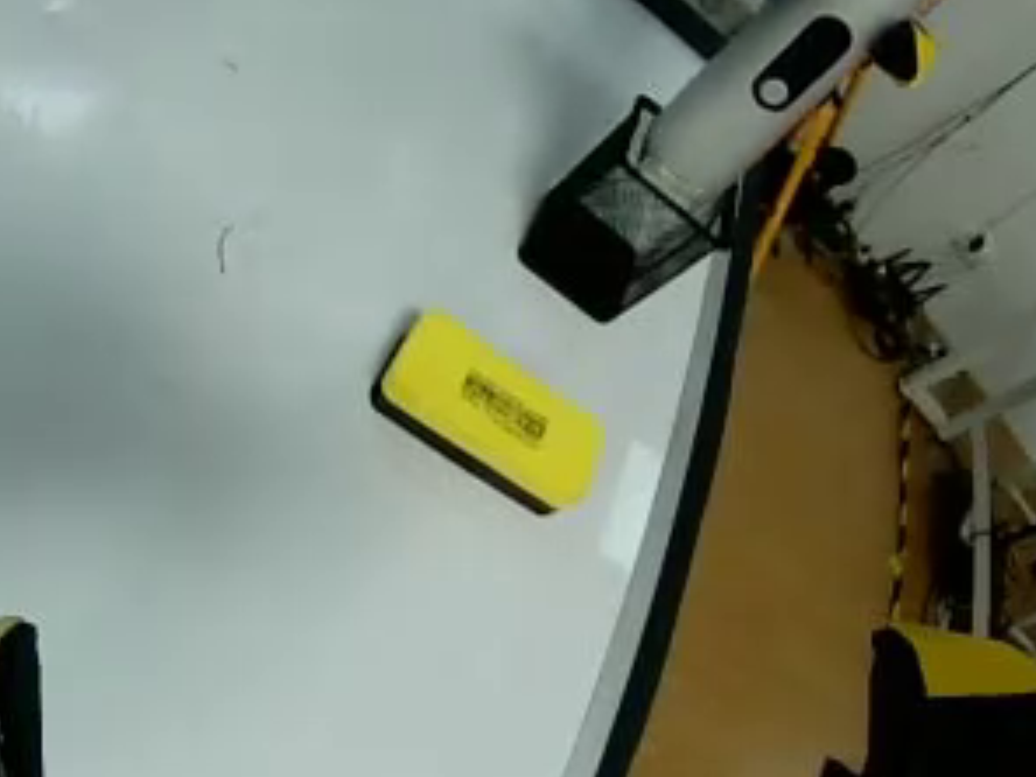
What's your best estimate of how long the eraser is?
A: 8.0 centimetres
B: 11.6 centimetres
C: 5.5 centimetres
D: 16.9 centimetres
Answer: B
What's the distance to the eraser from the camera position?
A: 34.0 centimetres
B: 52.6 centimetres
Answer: A
